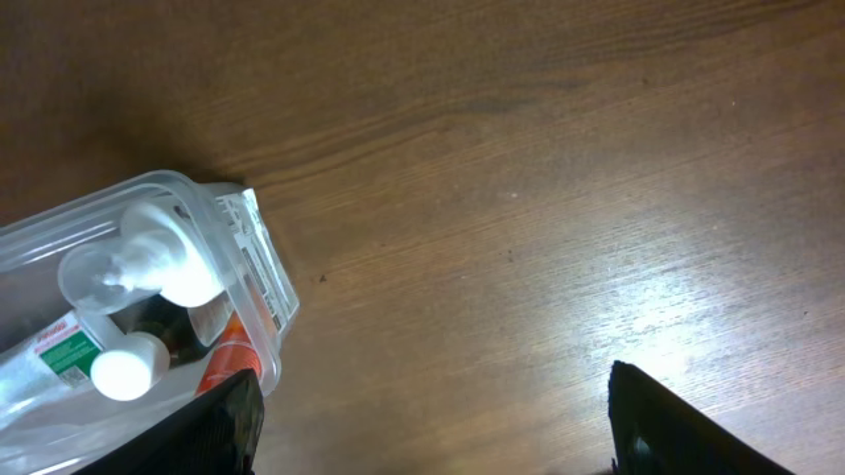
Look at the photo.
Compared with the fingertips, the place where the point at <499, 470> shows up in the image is lower.
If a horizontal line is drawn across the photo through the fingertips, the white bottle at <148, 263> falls above it.
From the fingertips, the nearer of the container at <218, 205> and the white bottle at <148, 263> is the white bottle.
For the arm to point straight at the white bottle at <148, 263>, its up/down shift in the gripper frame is 0.8 inches down.
